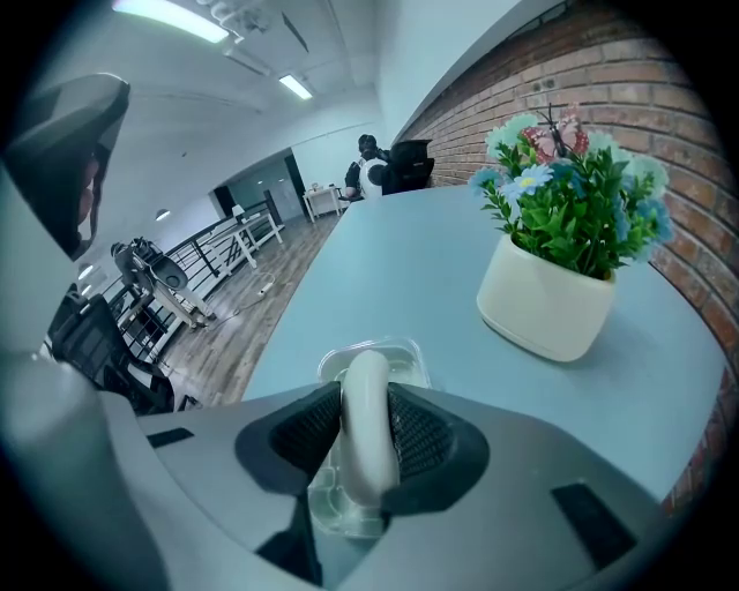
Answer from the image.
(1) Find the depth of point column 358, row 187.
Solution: Approx. 53.0 inches.
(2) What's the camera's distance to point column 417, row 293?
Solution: Approx. 8.7 inches.
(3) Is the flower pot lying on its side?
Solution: No, it's upright.
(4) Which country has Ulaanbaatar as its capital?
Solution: Mongolia
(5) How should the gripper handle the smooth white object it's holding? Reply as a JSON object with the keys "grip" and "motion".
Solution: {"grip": "firm enough to stop it slipping, without squeezing hard", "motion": "move slowly and lower it gently before letting go"}
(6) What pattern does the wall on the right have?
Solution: Rows of reddish bricks
